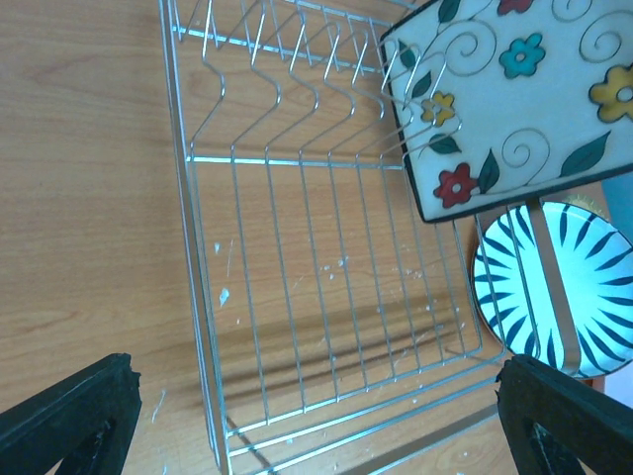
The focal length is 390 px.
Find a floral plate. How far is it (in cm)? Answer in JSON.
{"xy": [510, 91], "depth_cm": 33.5}
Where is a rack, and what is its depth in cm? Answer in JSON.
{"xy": [339, 332], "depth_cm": 34.2}
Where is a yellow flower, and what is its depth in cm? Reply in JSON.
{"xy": [611, 94], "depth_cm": 29.1}
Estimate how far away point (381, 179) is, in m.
0.408
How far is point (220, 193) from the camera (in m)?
0.316
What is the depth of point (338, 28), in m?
0.420
